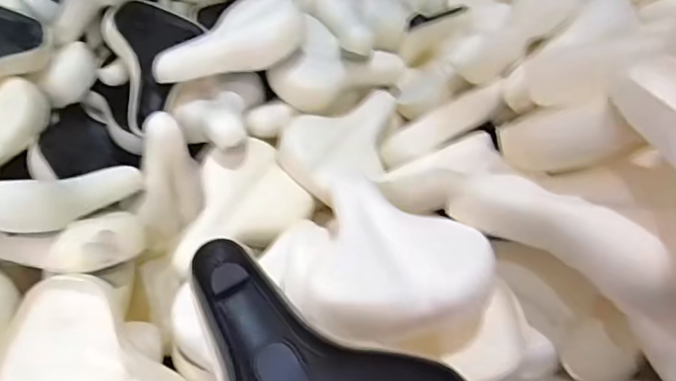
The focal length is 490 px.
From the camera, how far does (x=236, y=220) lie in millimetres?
730

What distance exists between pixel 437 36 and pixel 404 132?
32.4 cm

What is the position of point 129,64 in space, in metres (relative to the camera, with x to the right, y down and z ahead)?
(-0.352, -0.212, 0.786)

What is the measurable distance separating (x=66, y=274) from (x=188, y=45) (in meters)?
0.407

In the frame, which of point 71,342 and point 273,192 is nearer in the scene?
point 71,342

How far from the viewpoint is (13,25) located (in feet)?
2.502

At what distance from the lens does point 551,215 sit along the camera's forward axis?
1.622 feet

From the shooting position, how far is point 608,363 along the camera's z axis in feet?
1.825

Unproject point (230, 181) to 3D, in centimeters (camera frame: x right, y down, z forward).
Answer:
(-16.7, -1.4, 74.4)

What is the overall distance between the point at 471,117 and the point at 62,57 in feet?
2.279

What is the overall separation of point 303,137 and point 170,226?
0.281 meters

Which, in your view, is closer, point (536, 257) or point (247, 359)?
point (247, 359)

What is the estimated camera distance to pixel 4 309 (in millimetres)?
612

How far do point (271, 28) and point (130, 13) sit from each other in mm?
244

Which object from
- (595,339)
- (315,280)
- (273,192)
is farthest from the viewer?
(273,192)

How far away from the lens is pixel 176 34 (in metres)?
0.827

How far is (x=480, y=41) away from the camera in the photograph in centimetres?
84.4

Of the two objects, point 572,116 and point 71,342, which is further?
point 71,342

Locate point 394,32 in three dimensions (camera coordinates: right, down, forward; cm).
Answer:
(10.8, -31.4, 97.9)

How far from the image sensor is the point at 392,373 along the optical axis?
32.1 centimetres

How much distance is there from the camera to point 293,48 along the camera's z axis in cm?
81.0

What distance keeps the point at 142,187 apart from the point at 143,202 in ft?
0.081

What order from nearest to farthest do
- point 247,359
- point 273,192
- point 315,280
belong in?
point 247,359, point 315,280, point 273,192
